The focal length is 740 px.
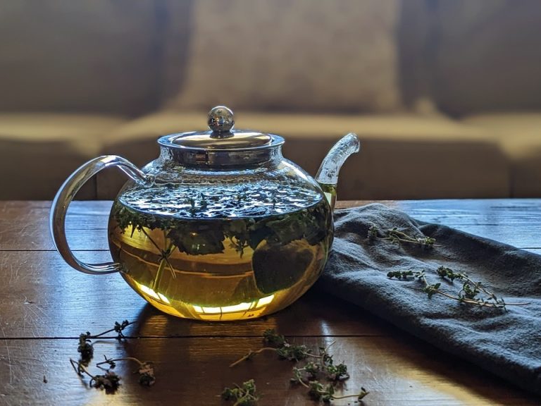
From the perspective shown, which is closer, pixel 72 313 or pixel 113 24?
pixel 72 313

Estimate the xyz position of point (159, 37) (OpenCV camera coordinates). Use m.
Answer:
(-0.32, -0.47, 2.14)

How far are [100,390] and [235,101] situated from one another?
1.61 metres

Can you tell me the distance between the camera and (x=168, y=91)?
83.1 inches

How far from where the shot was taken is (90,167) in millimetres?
616

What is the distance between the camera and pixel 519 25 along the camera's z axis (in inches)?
82.0

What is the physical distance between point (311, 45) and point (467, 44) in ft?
1.46

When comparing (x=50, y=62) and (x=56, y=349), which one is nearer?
(x=56, y=349)

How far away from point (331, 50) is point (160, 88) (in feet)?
1.62

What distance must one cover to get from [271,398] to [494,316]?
21cm

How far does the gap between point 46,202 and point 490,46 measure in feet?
4.69

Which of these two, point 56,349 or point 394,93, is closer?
point 56,349

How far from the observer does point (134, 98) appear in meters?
2.12

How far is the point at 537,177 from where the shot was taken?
182 centimetres

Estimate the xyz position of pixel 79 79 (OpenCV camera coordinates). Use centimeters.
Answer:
(-53, -34, 210)

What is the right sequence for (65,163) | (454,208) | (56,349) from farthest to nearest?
(65,163)
(454,208)
(56,349)

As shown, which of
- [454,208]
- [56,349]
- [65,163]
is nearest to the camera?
[56,349]

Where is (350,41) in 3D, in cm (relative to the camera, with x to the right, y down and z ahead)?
(23, -45, 209)

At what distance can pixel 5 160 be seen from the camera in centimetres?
184

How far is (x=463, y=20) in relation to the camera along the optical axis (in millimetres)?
2109

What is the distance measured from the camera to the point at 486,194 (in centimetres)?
181

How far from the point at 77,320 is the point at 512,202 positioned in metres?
0.70

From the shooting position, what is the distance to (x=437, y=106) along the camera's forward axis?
6.89 feet
